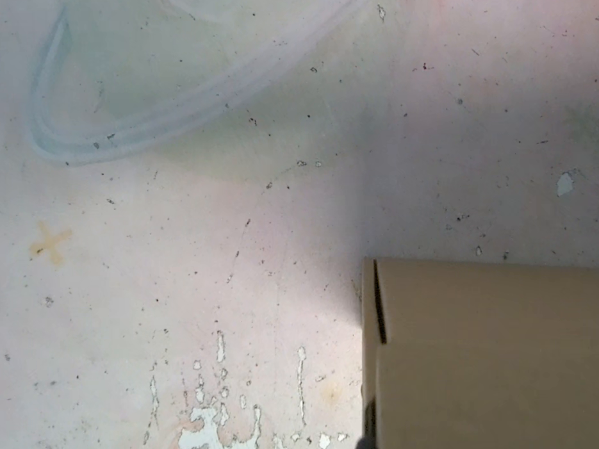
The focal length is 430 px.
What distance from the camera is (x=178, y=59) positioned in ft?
0.83

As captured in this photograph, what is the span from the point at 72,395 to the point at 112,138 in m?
0.14

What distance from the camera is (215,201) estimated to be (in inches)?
10.03

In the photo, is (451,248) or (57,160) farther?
(57,160)

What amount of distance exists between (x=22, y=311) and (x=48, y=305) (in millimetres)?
15

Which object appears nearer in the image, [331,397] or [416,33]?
[416,33]

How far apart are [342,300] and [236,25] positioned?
0.509 feet

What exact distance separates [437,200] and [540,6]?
0.12 meters

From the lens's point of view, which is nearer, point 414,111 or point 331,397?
point 414,111

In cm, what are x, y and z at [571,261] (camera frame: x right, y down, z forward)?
(15.7, 2.1, 22.5)

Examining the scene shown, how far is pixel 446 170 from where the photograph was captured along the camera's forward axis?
0.23 m

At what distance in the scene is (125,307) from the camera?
26.8 cm

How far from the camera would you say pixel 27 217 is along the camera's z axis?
27.2 centimetres

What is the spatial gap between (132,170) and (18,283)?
8.6 cm

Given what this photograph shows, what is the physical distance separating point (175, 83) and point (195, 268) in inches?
3.81

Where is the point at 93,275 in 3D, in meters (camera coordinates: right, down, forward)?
(-0.111, 0.025, 0.269)

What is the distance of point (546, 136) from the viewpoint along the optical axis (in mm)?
222

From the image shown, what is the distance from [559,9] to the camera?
21.6 centimetres

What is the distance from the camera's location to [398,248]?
0.24m

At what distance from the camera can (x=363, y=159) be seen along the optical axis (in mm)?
240

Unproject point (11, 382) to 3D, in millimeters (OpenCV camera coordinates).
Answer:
(-156, 81, 281)
